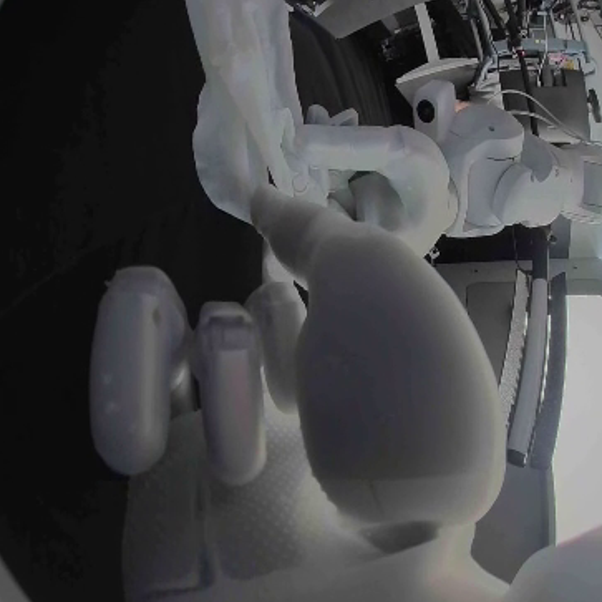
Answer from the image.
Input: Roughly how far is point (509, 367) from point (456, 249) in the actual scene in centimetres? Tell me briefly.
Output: Straight line: 233.0 cm.
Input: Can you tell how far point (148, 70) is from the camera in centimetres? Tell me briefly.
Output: Around 35.1 cm.
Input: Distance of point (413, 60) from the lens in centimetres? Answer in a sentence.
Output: It's roughly 165.5 cm from the lens.
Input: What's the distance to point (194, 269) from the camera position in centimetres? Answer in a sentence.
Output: I'd say 52.6 cm.
